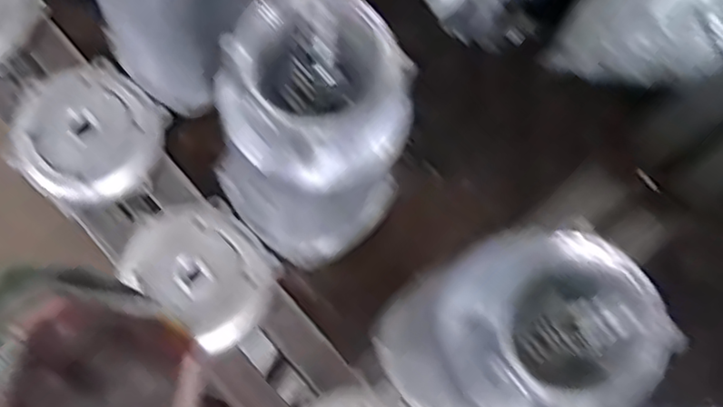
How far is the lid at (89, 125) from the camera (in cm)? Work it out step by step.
Edges: (8, 134), (165, 134)
Real size ≈ 13.8 cm
Size in pixels = 165 − 8 = 157 px
Focal length ≈ 650 px
Depth = focal length × real size ÷ size in pixels = 650 × 13.8 ÷ 157 = 57.1 cm
